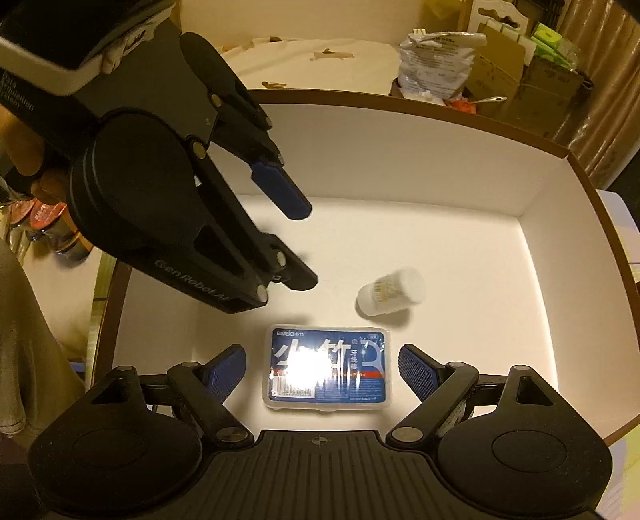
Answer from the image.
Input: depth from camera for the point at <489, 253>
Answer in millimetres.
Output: The camera is 208 mm from the point at <489, 253>.
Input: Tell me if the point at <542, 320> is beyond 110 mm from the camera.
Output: yep
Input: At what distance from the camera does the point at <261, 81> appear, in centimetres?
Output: It's roughly 82.4 cm from the lens.
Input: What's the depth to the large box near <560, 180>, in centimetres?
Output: About 16.5 cm.
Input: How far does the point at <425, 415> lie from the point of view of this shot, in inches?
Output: The depth is 2.5 in.
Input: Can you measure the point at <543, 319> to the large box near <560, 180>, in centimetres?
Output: roughly 11.4 cm
